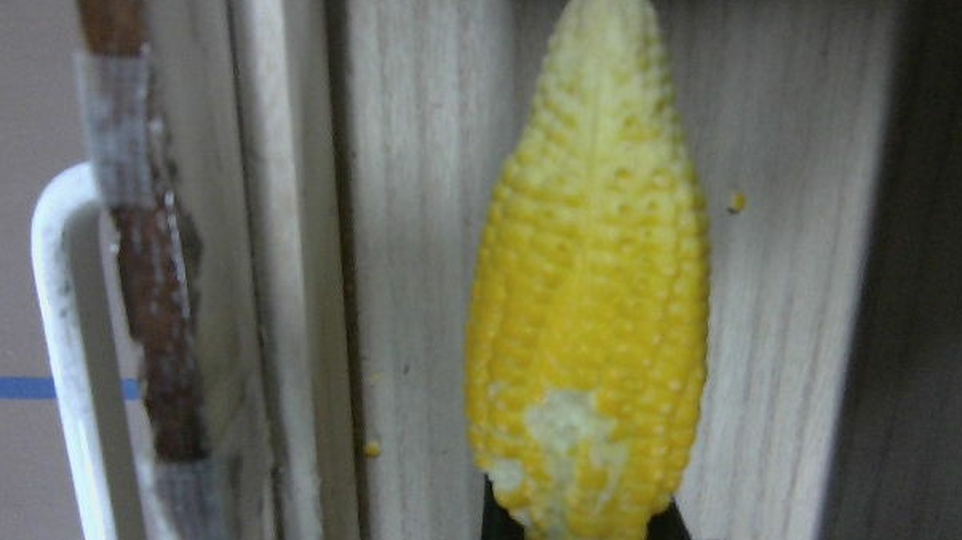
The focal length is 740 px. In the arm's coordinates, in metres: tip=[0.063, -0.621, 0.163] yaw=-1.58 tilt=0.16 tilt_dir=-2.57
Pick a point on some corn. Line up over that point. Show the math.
Corn: at (587, 317)
Going straight down, the gripper lands at: (573, 513)
Error right in the picture: about -0.003 m
Error up in the picture: about 0.055 m
Picture right, in the arm's axes = (cos(yaw), sin(yaw)) = (cos(-1.58), sin(-1.58)) = (-0.009, -1.000)
Picture up, in the arm's axes = (-sin(yaw), cos(yaw)) = (1.000, -0.009)
Move = error right * picture right + error up * picture up = -0.003 * (-0.009, -1.000) + 0.055 * (1.000, -0.009) = (0.055, 0.003) m
New position = tip + move = (0.063, -0.621) + (0.055, 0.003) = (0.118, -0.618) m
Distance to move = sqrt(0.055^2 + 0.003^2) = 0.055 m
Lined up before moving (within 0.02 m)? 0.055 >= 0.02, so no
